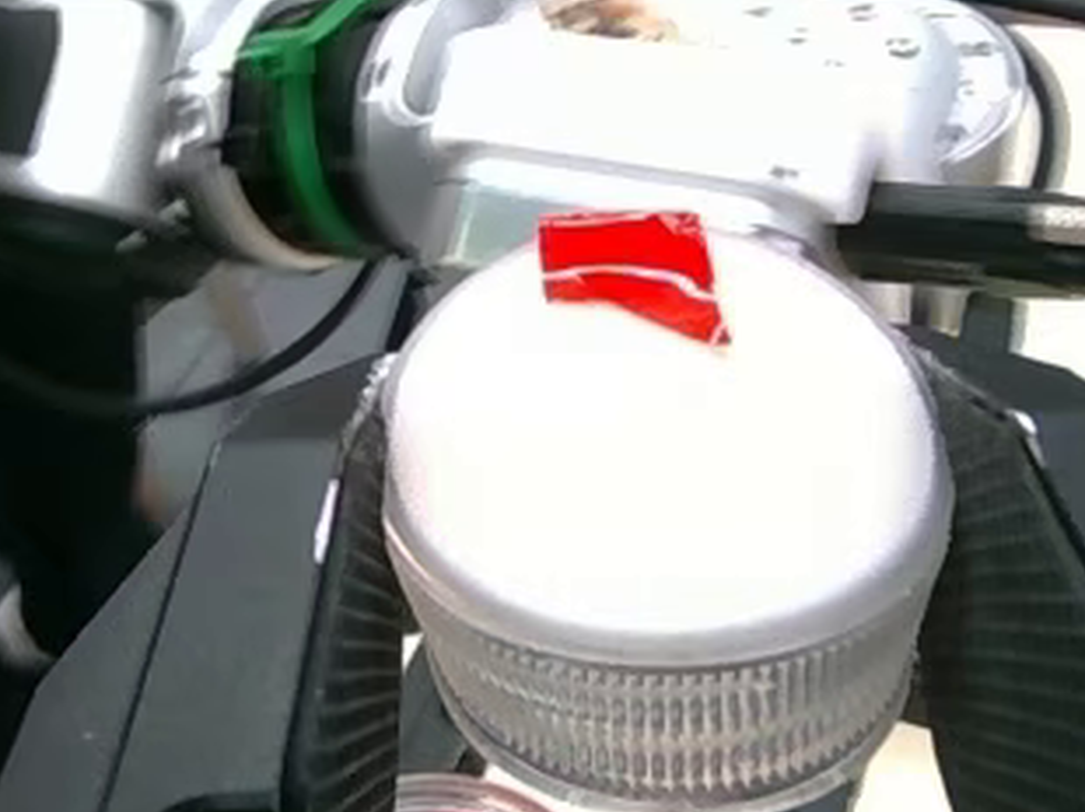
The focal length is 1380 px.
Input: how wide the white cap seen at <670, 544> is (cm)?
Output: My estimate is 3.2 cm.
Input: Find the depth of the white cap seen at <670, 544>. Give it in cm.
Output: It's 7.5 cm away.
